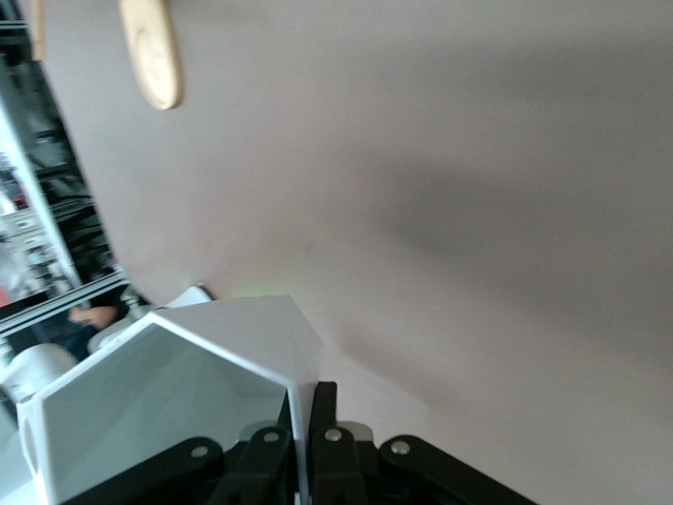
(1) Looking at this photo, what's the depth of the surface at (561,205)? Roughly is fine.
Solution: Approximately 339 mm.
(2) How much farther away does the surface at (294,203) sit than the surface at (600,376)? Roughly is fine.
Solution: Approximately 234 mm.
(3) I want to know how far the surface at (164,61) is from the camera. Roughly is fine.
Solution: Approximately 683 mm.
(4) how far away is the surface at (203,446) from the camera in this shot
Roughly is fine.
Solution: Approximately 110 mm.
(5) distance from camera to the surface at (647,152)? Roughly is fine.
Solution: Approximately 285 mm.
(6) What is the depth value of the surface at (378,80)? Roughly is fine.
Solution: Approximately 418 mm.
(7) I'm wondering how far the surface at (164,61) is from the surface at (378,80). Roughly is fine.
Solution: Approximately 452 mm.
